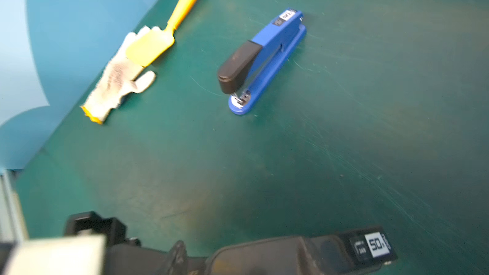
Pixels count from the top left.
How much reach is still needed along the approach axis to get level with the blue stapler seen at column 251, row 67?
19.4 cm along the approach axis.

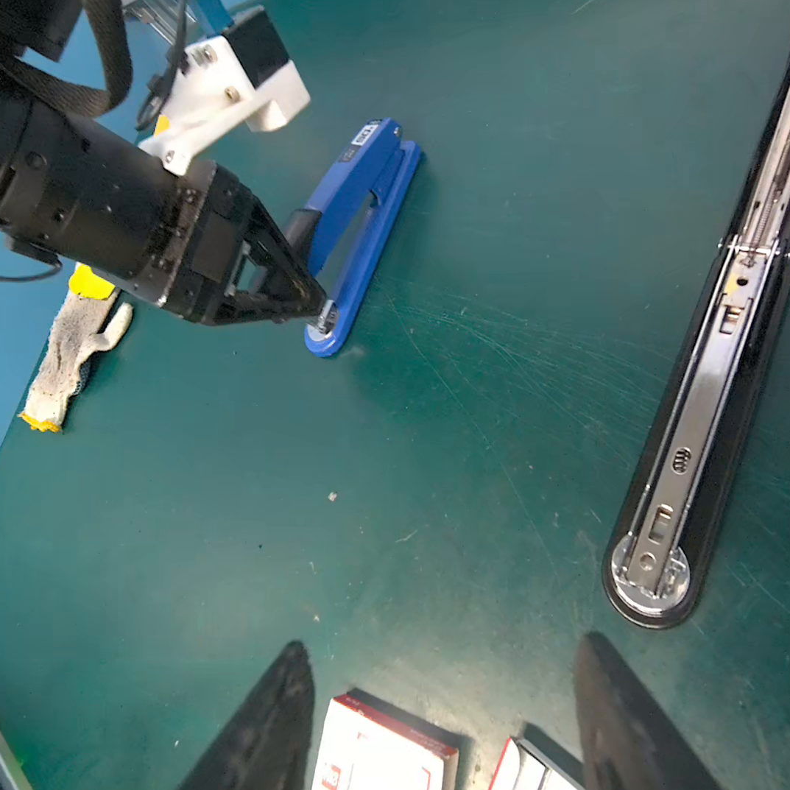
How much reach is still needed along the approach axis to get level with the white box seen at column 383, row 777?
6.2 cm along the approach axis.

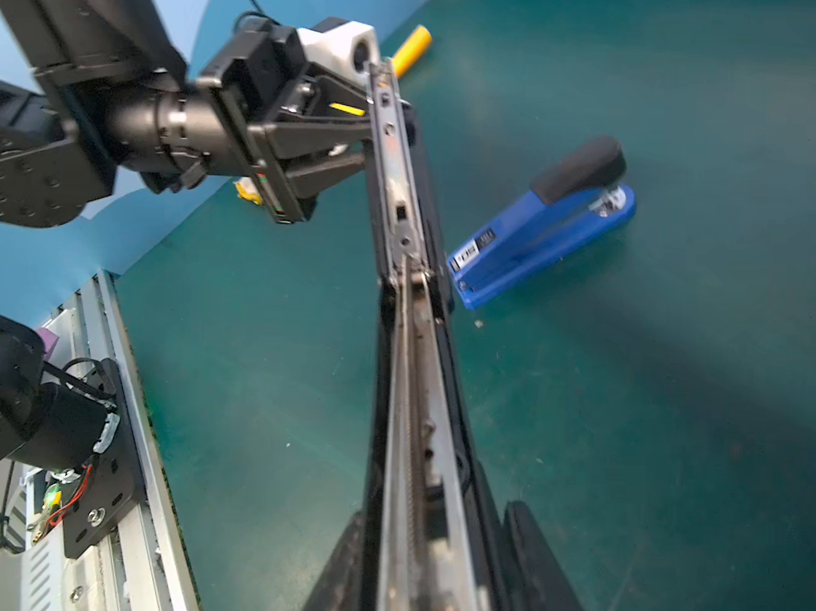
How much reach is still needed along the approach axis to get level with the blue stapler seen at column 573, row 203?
23.4 cm along the approach axis.

